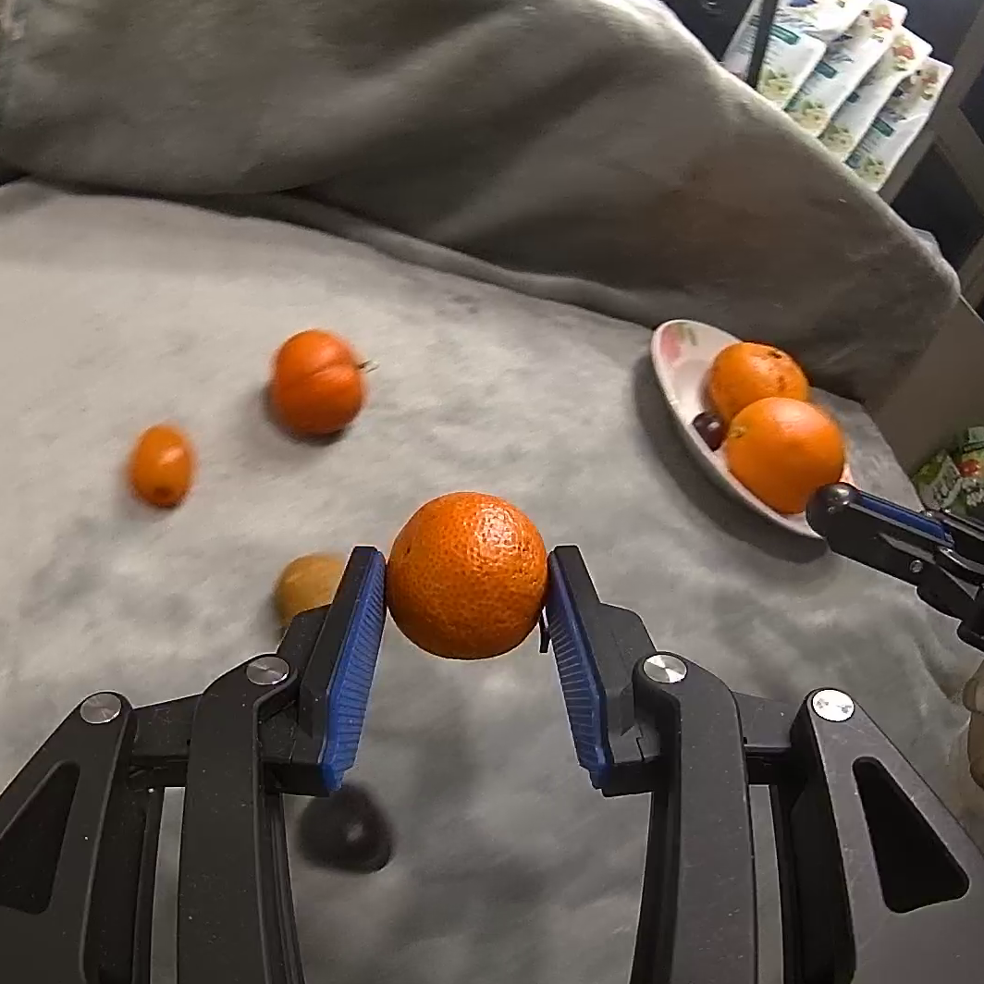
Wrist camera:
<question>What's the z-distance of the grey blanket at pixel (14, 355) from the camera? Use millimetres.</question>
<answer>178 mm from the camera.</answer>
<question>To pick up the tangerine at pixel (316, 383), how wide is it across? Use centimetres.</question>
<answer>Something like 3.8 cm.</answer>
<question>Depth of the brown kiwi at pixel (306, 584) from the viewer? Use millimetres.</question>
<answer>Approximately 161 mm.</answer>
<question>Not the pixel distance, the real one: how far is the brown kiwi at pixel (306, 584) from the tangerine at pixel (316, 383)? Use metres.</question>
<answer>Close to 0.077 m.</answer>
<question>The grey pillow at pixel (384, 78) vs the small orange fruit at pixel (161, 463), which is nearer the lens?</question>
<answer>The small orange fruit, it seems.</answer>
